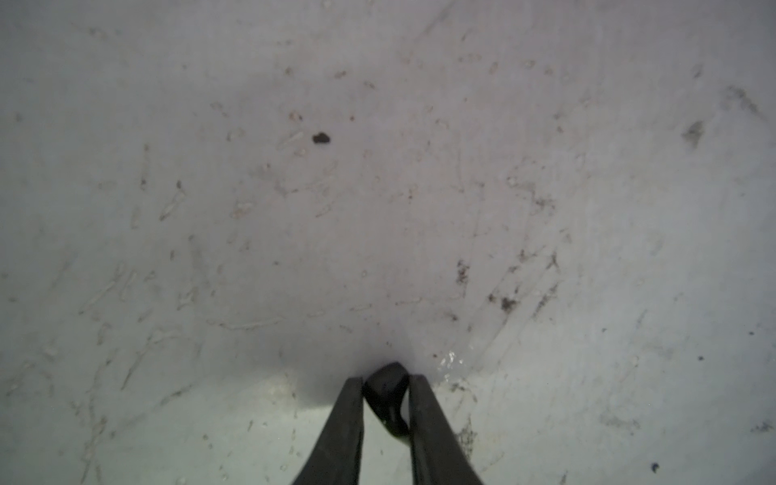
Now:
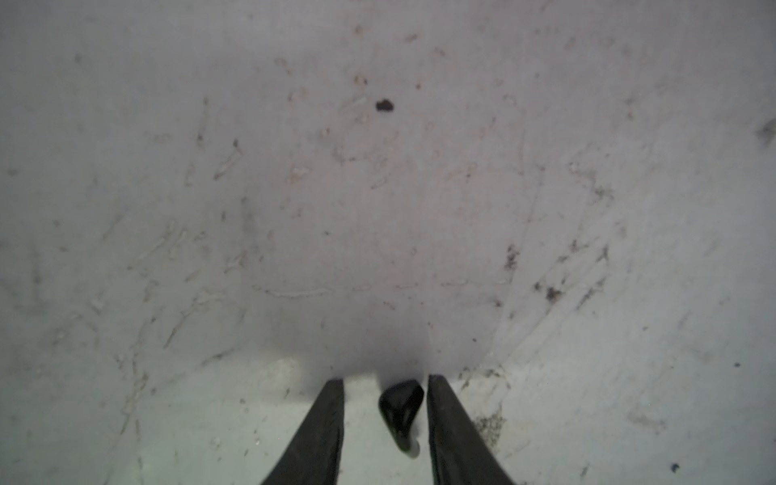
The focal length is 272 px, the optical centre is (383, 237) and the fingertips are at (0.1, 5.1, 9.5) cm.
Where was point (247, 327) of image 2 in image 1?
[205, 362]
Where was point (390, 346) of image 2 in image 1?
[350, 370]
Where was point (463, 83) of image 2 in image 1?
[395, 111]
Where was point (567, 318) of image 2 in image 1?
[525, 326]
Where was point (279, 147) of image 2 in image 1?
[221, 185]
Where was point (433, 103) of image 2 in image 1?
[368, 132]
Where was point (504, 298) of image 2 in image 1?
[459, 312]
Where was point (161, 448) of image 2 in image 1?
out of view
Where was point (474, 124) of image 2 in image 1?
[410, 149]
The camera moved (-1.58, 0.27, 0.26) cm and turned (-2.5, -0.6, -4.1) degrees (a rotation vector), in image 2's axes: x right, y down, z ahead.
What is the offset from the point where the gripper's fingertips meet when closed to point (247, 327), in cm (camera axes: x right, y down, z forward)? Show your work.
Same point in image 1: (205, 362)
Lens distortion: small
Corrected for the turn = (205, 362) rotated by (2.5, 0.6, 4.1) degrees = (204, 335)
Parallax in x = 204 - 247 = -43 px
Pixels from centre = 204 - 383 = -179 px
Depth = (focal length · move right - pixels from centre · move ahead) / parallax = (272 · (-1.58) - (-179) · 0.26) / (-43) = (-429.76 - (-46.54)) / (-43) = -383.22 / (-43) = 8.9 cm
Right of the camera ≈ -4.4 cm
Down from the camera ≈ 2.8 cm
Offset = (right, down, depth) - fingertips = (-4.4, 2.8, 8.9) - (0.1, 5.1, 9.5) = (-4.5, -2.3, -0.6) cm
Would closing now pinch that exact spot? no
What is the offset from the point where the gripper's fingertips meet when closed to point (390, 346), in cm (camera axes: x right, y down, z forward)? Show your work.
Same point in image 1: (350, 370)
Lens distortion: small
Corrected for the turn = (350, 370) rotated by (2.5, 0.6, 4.1) degrees = (345, 353)
Parallax in x = 345 - 390 = -45 px
Pixels from centre = 345 - 383 = -38 px
Depth = (focal length · move right - pixels from centre · move ahead) / parallax = (272 · (-1.58) - (-38) · 0.26) / (-45) = (-429.76 - (-9.88)) / (-45) = -419.88 / (-45) = 9.3 cm
Right of the camera ≈ 0.3 cm
Down from the camera ≈ 3.5 cm
Offset = (right, down, depth) - fingertips = (0.3, 3.5, 9.3) - (0.1, 5.1, 9.5) = (0.2, -1.6, -0.2) cm
Would closing now pinch that exact spot? maybe
